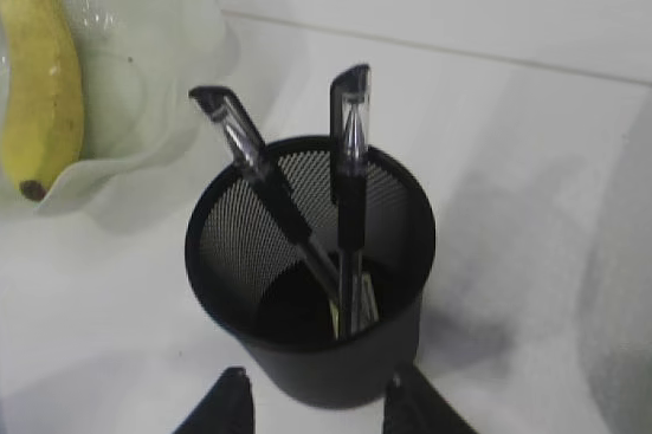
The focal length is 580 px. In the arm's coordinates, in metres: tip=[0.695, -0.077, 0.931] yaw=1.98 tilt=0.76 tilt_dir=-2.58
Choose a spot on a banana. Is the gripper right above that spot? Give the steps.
Banana: pixel (42, 133)
Going straight down, the gripper lands at: (358, 421)
Error right in the picture ≈ -0.156 m
Error up in the picture ≈ 0.146 m
Picture right, in the arm's axes = (cos(yaw), sin(yaw)) = (cos(1.98), sin(1.98)) = (-0.398, 0.917)
Picture up, in the arm's axes = (-sin(yaw), cos(yaw)) = (-0.917, -0.398)
Move = error right × picture right + error up × picture up = -0.156 × (-0.398, 0.917) + 0.146 × (-0.917, -0.398) = (-0.072, -0.201) m
Goal = tip + move = (0.695, -0.077) + (-0.072, -0.201) = (0.623, -0.278) m
Length of the move = √((-0.072)² + (-0.201)²) = 0.214 m
Lined up (within 0.02 m)? 0.214 ≥ 0.02, so no
